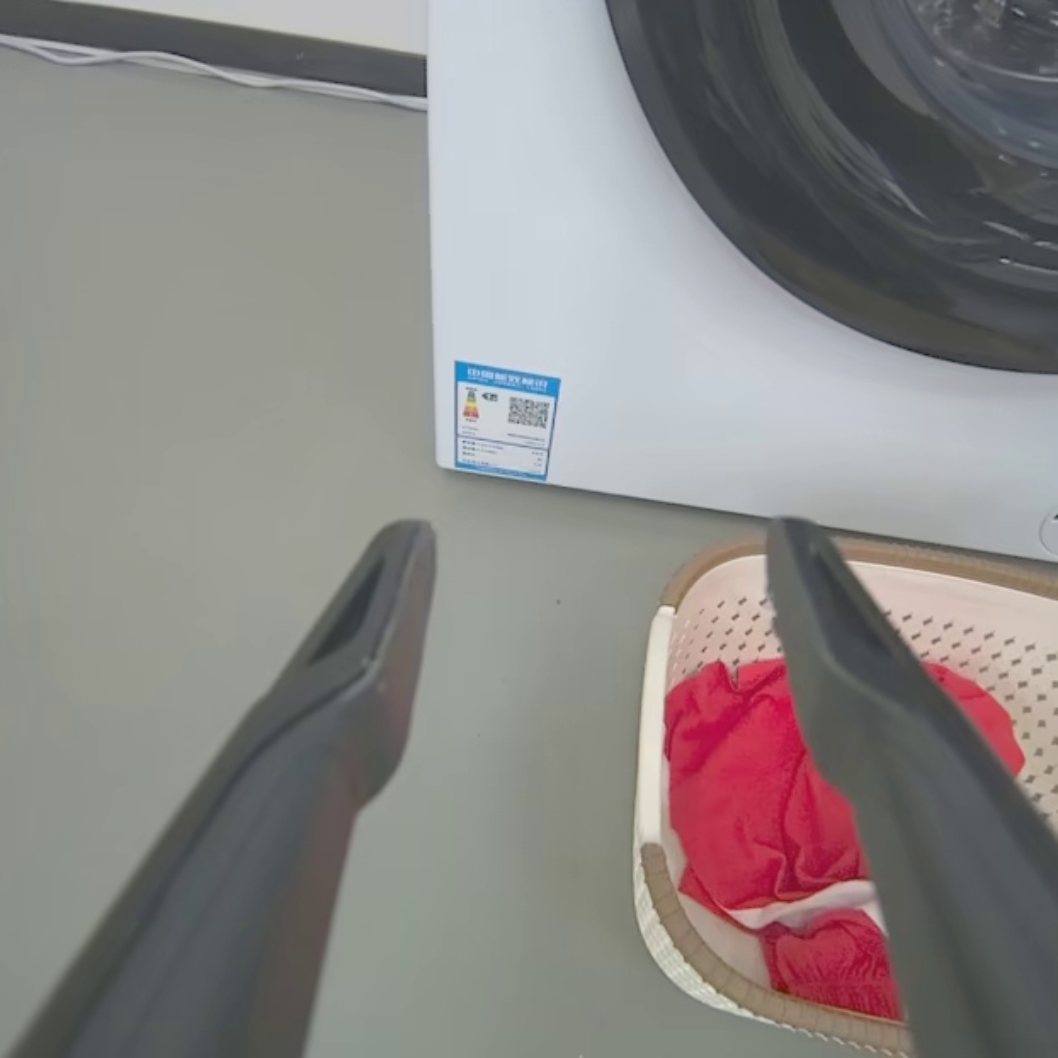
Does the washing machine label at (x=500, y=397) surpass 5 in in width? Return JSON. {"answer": false}
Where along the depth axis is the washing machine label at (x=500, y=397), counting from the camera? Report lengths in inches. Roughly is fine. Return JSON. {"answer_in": 22}
